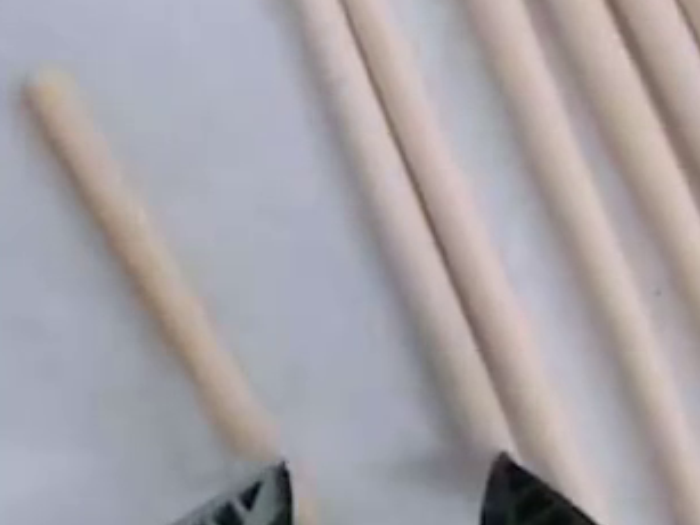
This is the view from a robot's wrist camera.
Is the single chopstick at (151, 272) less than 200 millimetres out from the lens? yes
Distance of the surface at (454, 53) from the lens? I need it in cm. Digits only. 13.8
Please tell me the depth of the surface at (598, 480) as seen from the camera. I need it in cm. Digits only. 15.2
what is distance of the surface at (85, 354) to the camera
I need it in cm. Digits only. 14.3
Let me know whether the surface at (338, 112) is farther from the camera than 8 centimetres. yes
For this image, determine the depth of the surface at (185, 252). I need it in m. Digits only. 0.140
